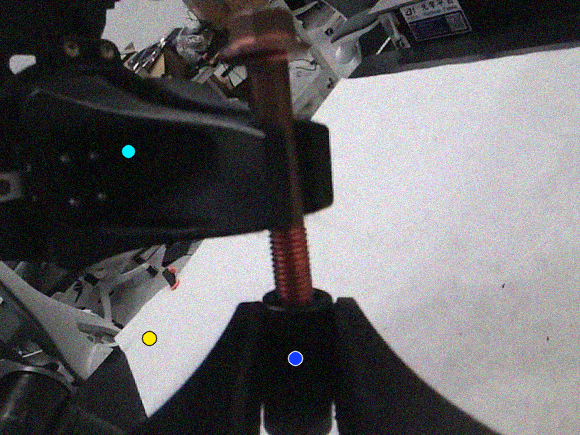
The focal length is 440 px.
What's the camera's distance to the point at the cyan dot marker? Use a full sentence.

The distance from the camera to the point at the cyan dot marker comes out to 4.8 in.

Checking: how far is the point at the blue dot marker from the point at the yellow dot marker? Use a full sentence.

As the crow flies, the point at the blue dot marker to the point at the yellow dot marker is 23.1 in.

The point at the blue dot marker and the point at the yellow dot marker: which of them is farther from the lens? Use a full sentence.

In this photo, of the point at the blue dot marker and the point at the yellow dot marker, the more distant one is the point at the yellow dot marker.

